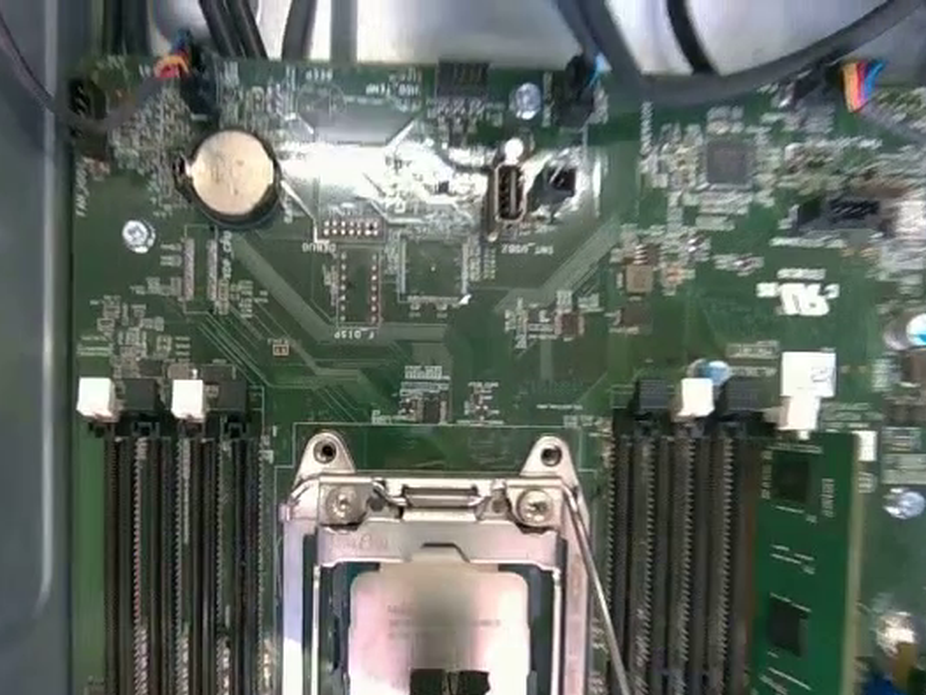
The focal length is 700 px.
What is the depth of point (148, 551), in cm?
17.0
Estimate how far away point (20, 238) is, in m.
0.15
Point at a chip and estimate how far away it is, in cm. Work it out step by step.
Position in the image: (727, 153)
Endpoints: (728, 138), (728, 183)
Span in pixels = 183 - 138 = 45 px
Actual span: about 1.2 cm
Depth = focal length * actual span / span in pixels = 700 * 1.2 / 45 = 18.7 cm
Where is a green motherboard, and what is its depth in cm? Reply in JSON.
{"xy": [720, 298], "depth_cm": 17.5}
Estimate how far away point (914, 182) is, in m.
0.18
